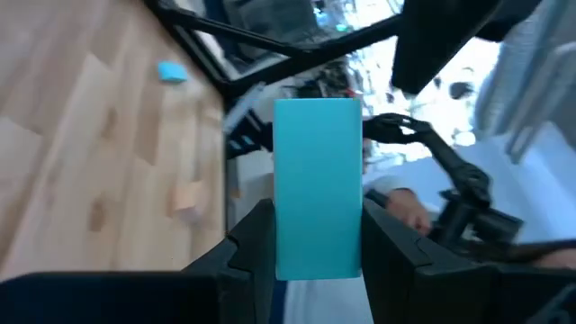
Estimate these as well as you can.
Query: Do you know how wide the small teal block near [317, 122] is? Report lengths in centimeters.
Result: 2.7
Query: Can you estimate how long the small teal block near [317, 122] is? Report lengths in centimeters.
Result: 5.7
